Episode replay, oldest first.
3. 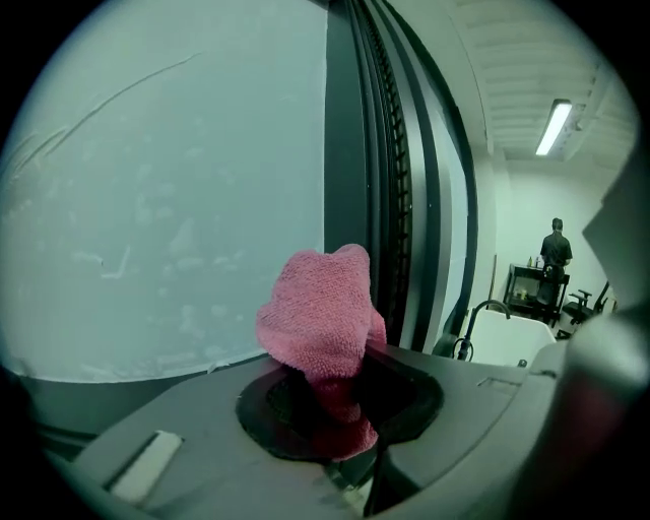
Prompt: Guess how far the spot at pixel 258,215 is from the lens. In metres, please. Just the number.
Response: 0.116

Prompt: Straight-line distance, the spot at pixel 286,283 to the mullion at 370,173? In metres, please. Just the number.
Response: 0.106

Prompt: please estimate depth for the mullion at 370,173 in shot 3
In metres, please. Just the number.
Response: 0.112

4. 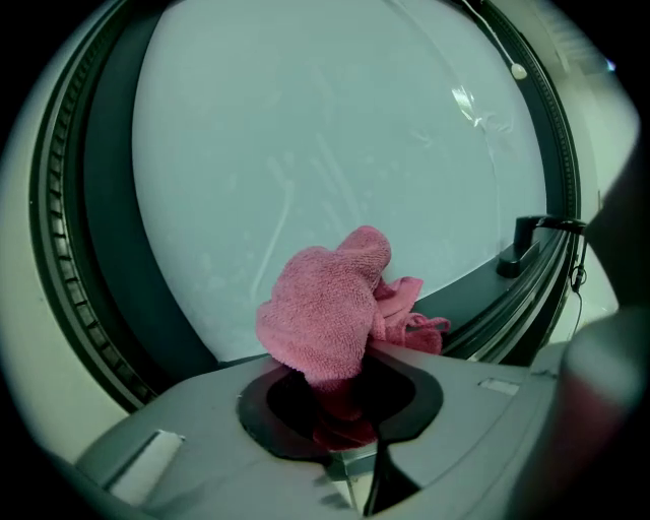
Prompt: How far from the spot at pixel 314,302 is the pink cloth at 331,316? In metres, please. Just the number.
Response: 0.011

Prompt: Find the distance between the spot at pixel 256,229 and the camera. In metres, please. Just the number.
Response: 0.107

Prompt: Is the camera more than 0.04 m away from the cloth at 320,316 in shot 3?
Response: yes

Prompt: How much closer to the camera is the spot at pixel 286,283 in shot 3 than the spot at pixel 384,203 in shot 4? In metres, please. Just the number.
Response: 0.038

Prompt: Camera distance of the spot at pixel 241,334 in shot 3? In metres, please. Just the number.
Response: 0.116

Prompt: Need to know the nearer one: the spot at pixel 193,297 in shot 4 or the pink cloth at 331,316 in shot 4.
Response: pink cloth at 331,316 in shot 4

